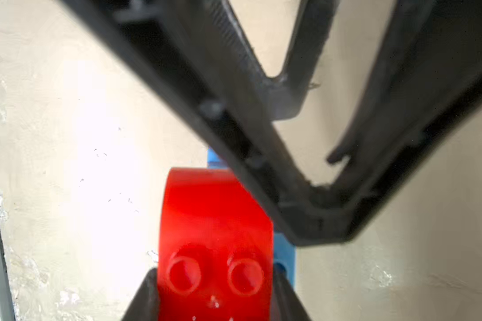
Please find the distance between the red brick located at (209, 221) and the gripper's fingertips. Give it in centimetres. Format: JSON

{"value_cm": 3.1}

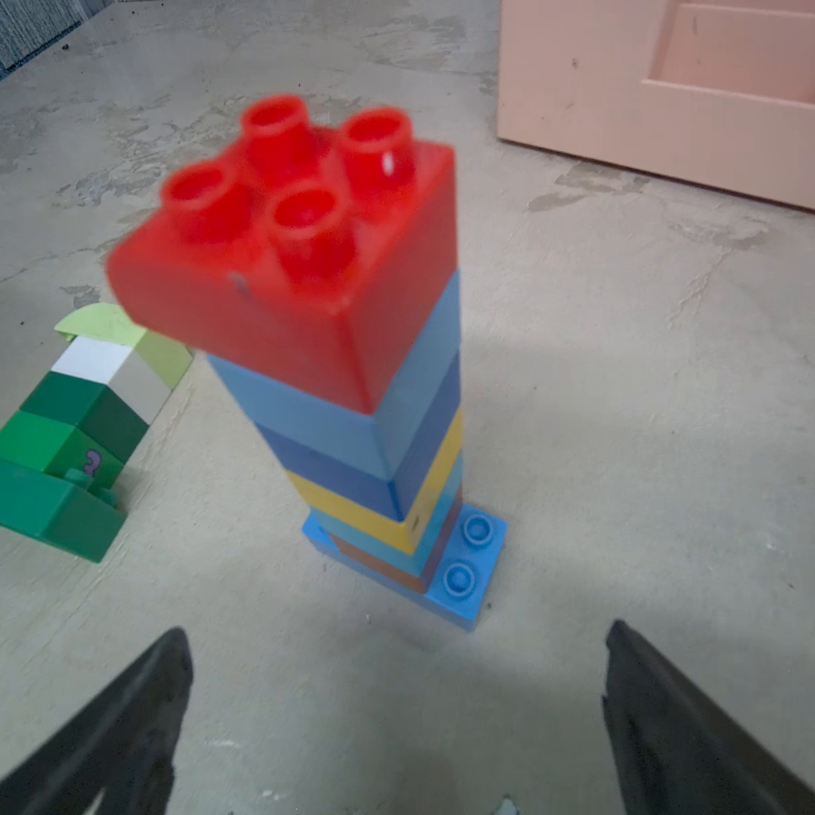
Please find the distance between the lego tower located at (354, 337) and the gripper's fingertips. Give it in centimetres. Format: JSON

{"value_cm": 7.2}

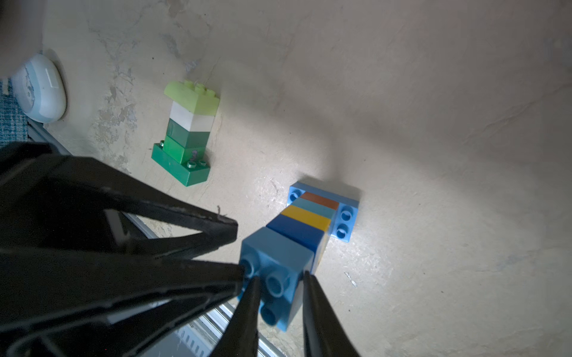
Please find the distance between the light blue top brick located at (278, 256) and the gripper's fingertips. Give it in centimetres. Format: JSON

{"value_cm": 1.9}

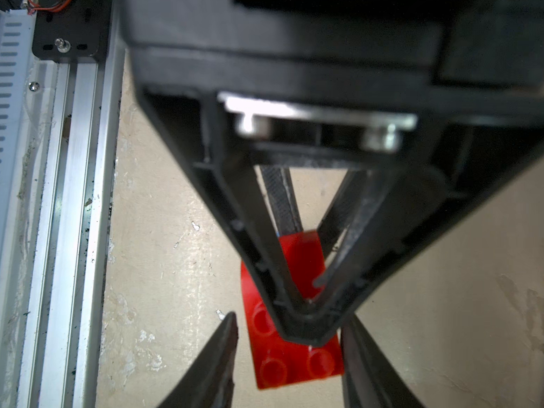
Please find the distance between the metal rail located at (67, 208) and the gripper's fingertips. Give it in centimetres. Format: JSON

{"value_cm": 26.0}

